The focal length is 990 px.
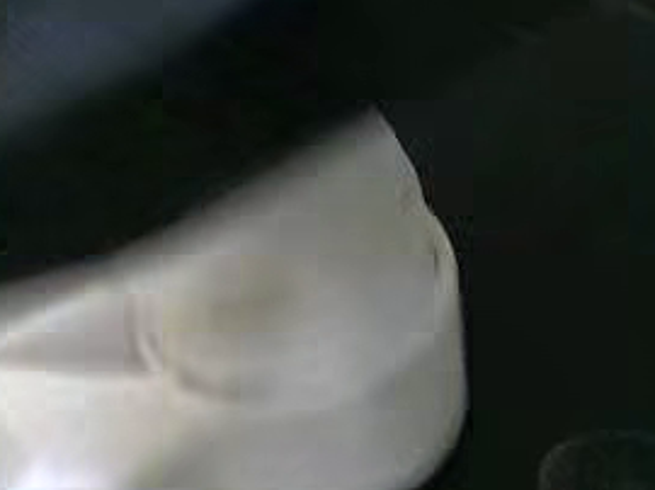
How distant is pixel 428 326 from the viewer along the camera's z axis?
7.04 inches

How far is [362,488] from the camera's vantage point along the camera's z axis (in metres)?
0.184

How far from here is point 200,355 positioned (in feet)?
0.558

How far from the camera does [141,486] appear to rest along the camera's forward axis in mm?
172

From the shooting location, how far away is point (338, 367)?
0.172 meters

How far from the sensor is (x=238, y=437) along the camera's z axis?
178mm
